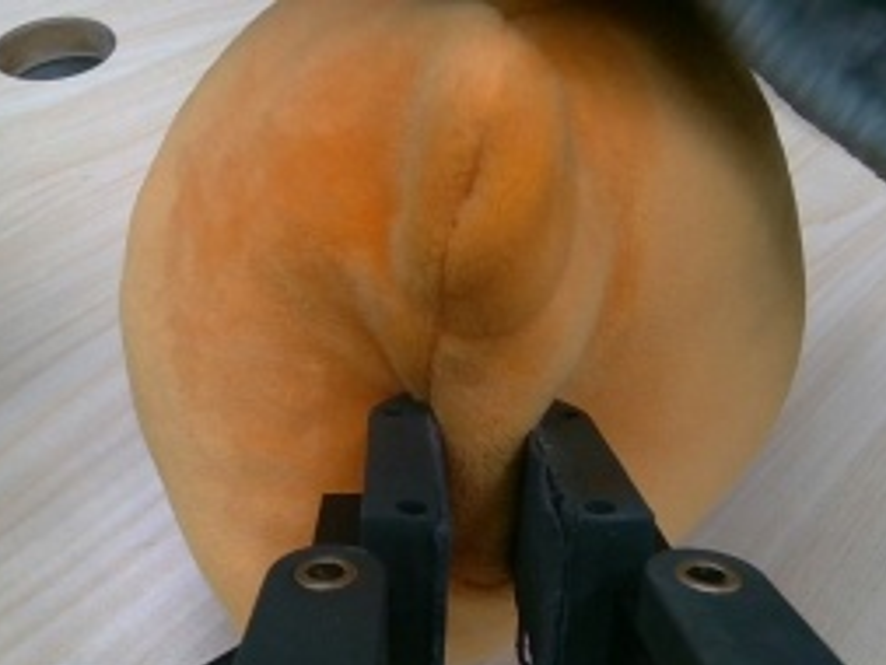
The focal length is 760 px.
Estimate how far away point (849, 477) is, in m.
0.204
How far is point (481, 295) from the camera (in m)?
0.083
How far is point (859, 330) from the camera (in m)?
0.236
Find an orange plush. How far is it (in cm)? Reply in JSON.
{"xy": [464, 218], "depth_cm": 8.0}
